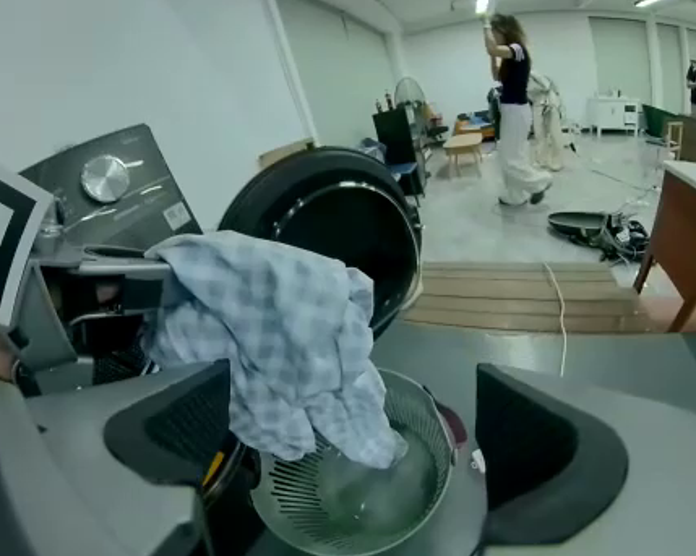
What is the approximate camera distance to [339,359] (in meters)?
0.18

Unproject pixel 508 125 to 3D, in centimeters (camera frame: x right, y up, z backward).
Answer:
(136.5, 125.8, -159.5)

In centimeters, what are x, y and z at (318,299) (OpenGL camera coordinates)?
(-2.1, -1.6, -17.9)

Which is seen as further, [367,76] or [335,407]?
[367,76]

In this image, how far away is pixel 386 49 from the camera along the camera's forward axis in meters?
3.53

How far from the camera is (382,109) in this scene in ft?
8.58

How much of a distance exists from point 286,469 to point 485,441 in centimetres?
55.6

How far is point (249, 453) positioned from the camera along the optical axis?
45.9 cm

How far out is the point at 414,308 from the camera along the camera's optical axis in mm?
1118

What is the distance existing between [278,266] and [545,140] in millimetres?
3735

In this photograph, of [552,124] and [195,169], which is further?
[552,124]

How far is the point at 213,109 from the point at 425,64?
4971 mm

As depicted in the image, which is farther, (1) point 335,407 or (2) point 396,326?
(2) point 396,326

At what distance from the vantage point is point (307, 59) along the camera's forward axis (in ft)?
5.96

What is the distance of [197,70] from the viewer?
3.055 feet

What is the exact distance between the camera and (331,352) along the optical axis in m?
0.18

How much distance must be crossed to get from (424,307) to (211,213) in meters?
1.19

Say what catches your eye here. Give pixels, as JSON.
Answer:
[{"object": "basket", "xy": [357, 519]}]
